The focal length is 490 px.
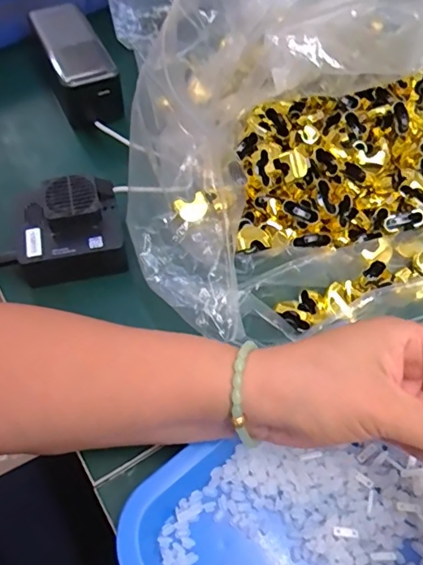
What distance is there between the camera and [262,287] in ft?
1.18

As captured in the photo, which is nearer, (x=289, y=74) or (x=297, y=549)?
(x=297, y=549)

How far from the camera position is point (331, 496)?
0.30 metres

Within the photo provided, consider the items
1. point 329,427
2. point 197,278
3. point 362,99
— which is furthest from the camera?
point 362,99

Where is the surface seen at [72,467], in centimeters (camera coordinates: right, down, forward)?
(-15.9, 21.1, 55.5)

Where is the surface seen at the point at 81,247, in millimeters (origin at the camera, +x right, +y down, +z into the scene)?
(-95, -26, 357)

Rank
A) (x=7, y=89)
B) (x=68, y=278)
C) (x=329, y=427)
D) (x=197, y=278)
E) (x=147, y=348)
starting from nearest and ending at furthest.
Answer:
(x=329, y=427), (x=147, y=348), (x=197, y=278), (x=68, y=278), (x=7, y=89)

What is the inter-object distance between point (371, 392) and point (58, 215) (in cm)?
24.9

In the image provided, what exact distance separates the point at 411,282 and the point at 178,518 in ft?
0.79

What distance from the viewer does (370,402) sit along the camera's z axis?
23.4 centimetres

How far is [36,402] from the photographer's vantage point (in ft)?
0.86

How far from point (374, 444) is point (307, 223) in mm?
171

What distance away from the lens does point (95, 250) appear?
36.0 cm

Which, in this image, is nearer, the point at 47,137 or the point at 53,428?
the point at 53,428

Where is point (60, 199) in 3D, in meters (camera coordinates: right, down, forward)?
(-0.112, -0.062, 0.364)

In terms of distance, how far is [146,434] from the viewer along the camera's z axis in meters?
0.28

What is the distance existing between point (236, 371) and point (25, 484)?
16.03 inches

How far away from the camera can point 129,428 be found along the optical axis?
0.891ft

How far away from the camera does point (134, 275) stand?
391mm

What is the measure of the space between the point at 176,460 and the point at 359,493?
0.368ft

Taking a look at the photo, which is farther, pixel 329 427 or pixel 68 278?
pixel 68 278

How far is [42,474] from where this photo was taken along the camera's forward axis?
1.799 ft

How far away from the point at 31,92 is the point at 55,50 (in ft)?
0.25
